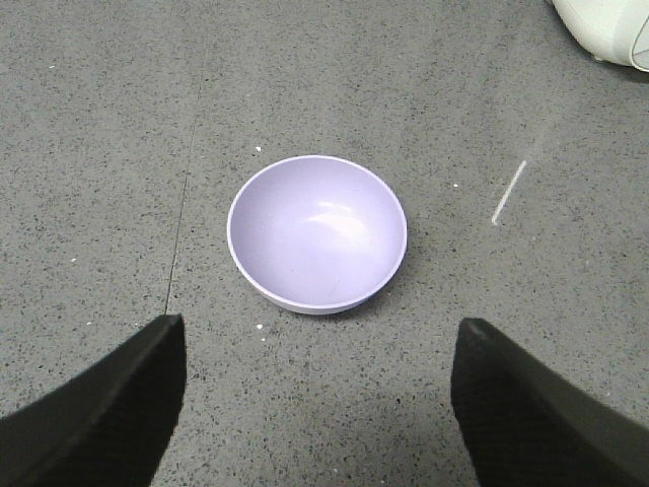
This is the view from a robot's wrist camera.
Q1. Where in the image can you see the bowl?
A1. (316, 231)

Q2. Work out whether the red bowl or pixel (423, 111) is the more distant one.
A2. no red bowl in view

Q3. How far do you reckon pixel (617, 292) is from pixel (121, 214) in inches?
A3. approximately 16.6 inches

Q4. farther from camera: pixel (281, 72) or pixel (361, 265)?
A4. pixel (281, 72)

